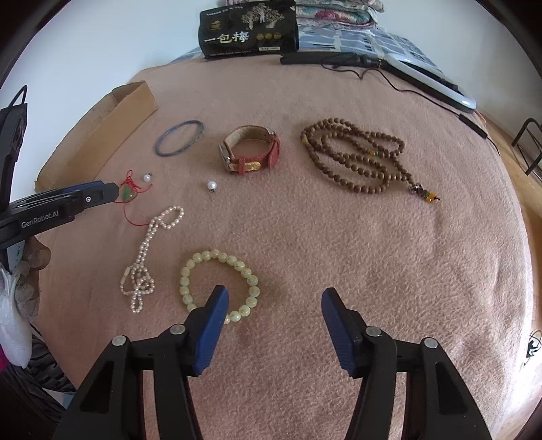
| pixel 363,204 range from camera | 16.1 centimetres. |
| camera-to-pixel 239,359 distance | 12.3 centimetres. |
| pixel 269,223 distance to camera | 16.3 centimetres. |
